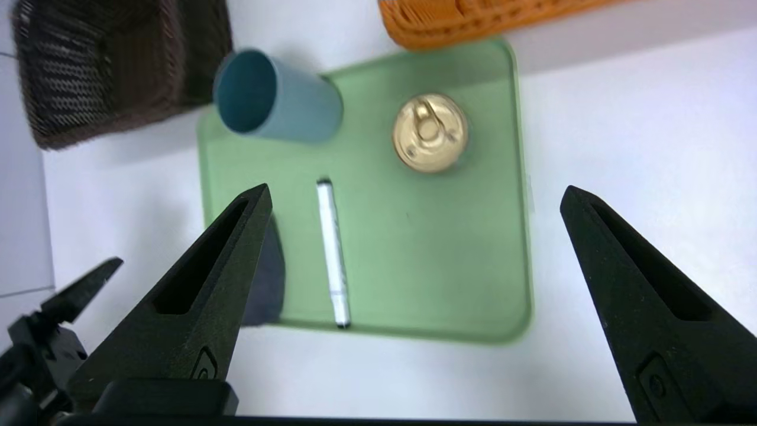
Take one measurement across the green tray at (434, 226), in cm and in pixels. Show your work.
True size ≈ 27.0 cm
Edge pixels: (354, 67), (374, 332)
Apparent size = √((374 − 354)² + (332 − 67)²) = 266 px
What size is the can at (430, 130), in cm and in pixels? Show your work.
True size ≈ 6.5 cm
Edge pixels: (430, 93), (430, 173)
Apparent size = 173 − 93 = 80 px
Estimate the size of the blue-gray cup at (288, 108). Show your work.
True size ≈ 12.1 cm
Edge pixels: (216, 78), (337, 130)
Apparent size = √((337 − 216)² + (130 − 78)²) = 132 px
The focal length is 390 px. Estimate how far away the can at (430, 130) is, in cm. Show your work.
Distance = focal length × true size ÷ apparent size = 390 × 6.5 ÷ 80 = 31.7 cm
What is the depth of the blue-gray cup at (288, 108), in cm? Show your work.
Distance = focal length × true size ÷ apparent size = 390 × 12.1 ÷ 132 = 35.8 cm
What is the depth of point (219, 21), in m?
0.444
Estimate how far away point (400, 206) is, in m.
0.374
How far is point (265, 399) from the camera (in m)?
0.464
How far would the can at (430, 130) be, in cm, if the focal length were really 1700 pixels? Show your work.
Distance = focal length × true size ÷ apparent size = 1700 × 6.5 ÷ 80 = 138.1 cm
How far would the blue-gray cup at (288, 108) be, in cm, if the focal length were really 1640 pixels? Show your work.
Distance = focal length × true size ÷ apparent size = 1640 × 12.1 ÷ 132 = 150.3 cm
